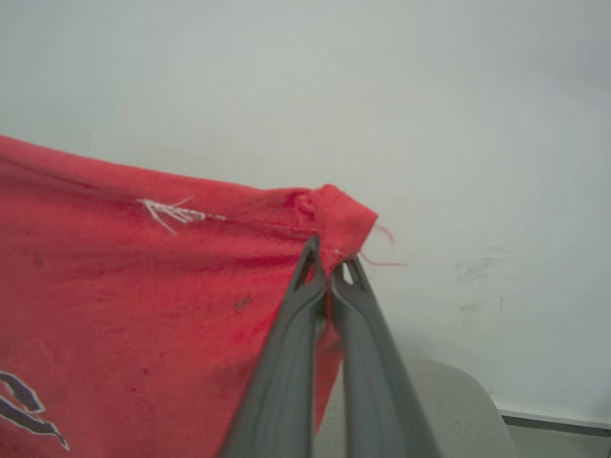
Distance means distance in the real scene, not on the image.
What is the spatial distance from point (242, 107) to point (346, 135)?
16.9 cm

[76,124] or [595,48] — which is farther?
[76,124]

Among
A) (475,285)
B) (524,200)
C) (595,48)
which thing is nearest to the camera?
(595,48)

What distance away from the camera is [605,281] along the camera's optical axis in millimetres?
527

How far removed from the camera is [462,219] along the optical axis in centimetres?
51.4

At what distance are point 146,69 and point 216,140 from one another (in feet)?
0.473

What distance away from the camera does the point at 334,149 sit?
0.494 m

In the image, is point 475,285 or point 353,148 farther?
point 475,285

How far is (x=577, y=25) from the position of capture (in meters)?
0.367

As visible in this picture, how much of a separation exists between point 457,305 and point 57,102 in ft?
2.660

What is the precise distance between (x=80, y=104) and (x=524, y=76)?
69.3 centimetres

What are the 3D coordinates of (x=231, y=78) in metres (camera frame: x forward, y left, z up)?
(0.471, 0.111, 0.228)

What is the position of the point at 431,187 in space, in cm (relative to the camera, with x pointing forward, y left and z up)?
(49.8, -20.7, 6.9)

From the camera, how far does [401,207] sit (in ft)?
1.711

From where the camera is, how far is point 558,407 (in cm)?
69.8

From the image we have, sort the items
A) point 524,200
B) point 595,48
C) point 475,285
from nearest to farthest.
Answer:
1. point 595,48
2. point 524,200
3. point 475,285

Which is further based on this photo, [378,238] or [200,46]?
[378,238]

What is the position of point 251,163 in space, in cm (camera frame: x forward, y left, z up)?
(52.7, 9.1, 11.1)

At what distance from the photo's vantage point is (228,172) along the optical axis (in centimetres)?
54.1

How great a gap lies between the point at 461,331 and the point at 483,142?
39.2cm

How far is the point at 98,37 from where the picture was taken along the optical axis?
1.557 ft

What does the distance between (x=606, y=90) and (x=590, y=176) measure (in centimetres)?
13.0

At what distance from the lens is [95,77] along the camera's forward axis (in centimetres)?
50.2
